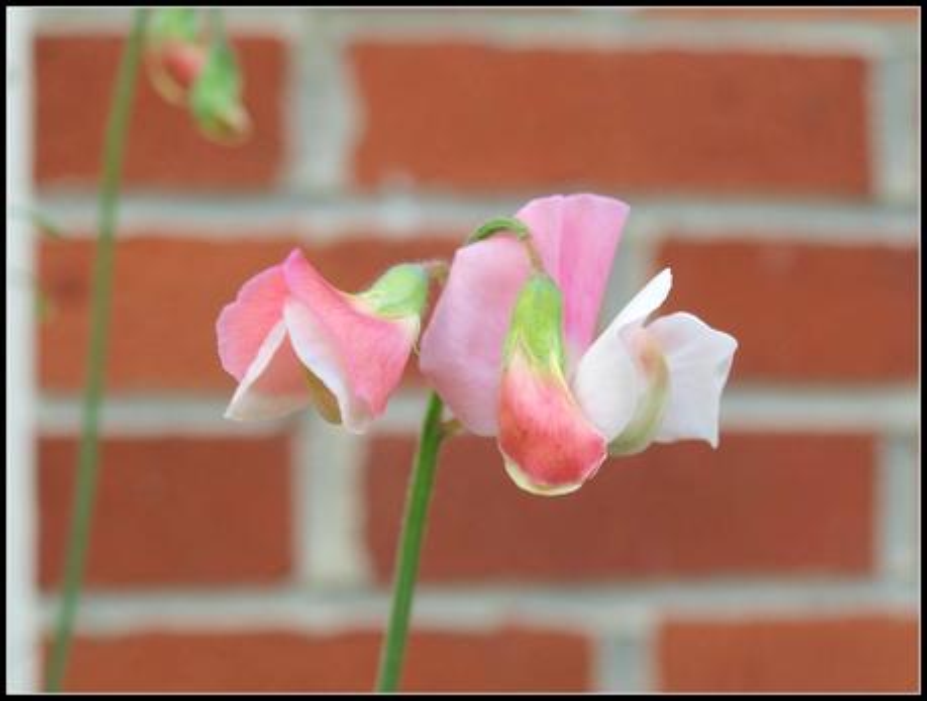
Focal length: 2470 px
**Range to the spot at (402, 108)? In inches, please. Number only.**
34.6

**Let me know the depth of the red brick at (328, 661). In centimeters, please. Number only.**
89.1

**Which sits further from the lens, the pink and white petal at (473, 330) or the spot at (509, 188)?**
spot at (509, 188)

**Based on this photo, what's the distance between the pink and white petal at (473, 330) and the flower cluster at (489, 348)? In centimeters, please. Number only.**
0.5

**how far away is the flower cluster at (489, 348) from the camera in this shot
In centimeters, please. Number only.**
45.8

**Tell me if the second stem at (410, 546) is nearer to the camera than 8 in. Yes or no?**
No.

